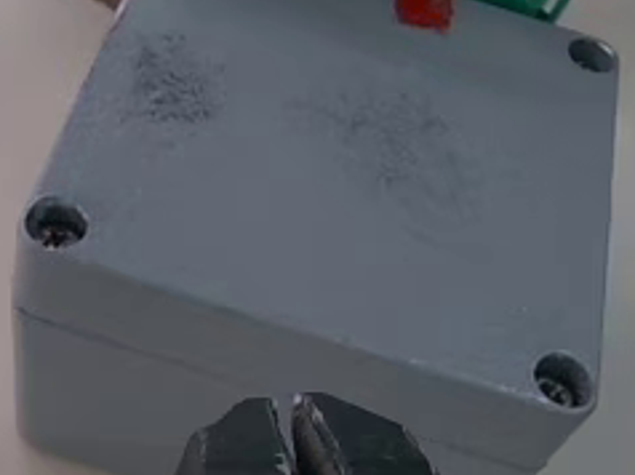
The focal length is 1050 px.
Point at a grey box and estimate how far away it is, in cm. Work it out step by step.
Location: (305, 190)
Edge pixels: (34, 191), (607, 253)
Apparent size = sqrt((607 - 34)^2 + (253 - 191)^2) = 576 px
Actual size: about 7.2 cm
Distance = focal length * actual size / apparent size = 1050 * 7.2 / 576 = 13.1 cm
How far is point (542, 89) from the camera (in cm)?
14.9
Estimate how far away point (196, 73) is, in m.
0.139
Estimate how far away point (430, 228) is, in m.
0.131
